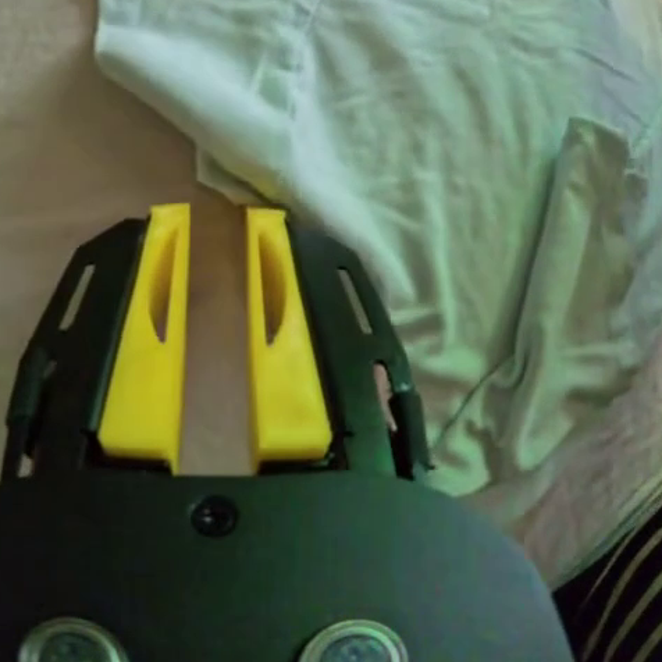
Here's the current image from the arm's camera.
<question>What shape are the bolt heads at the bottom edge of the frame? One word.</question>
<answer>Round</answer>
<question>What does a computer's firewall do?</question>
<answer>Filters network traffic</answer>
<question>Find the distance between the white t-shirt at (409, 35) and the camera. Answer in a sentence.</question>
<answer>From the viewpoint of this photo, the white t-shirt at (409, 35) is 16.0 centimetres away.</answer>
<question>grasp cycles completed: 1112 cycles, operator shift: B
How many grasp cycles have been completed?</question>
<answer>1112 cycles</answer>
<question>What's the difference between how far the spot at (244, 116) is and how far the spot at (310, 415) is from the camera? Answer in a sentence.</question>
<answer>The extra depth of the spot at (244, 116) over the spot at (310, 415) is 5.5 centimetres.</answer>
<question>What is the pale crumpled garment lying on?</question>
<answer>A plain pinkish-beige fabric surface</answer>
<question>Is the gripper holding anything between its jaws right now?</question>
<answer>No, the gap between the jaws is empty.</answer>
